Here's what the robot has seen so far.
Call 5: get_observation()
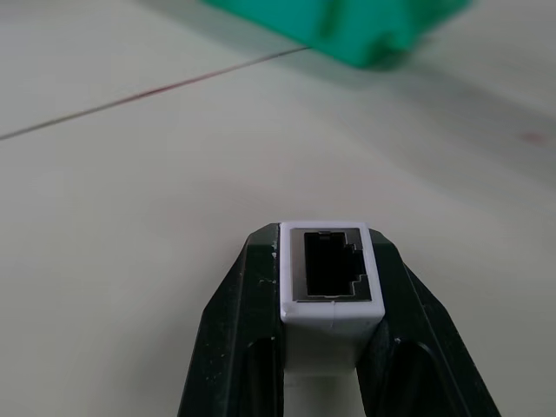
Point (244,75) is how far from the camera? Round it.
7 inches

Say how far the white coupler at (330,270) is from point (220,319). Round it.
1 inch

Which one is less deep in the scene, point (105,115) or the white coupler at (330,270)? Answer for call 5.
the white coupler at (330,270)

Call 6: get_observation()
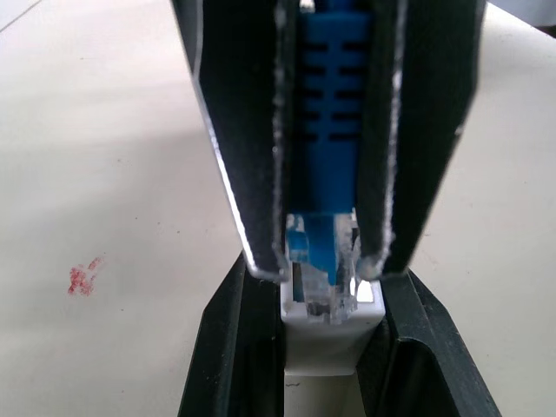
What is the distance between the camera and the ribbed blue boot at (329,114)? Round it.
2 inches

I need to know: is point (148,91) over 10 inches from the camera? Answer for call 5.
no

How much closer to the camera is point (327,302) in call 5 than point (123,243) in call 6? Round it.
2 inches

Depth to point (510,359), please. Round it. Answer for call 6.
3 inches

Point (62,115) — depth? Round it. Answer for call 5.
6 inches

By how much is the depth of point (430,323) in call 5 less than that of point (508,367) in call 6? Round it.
1 inch

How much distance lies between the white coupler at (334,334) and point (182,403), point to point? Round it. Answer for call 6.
1 inch

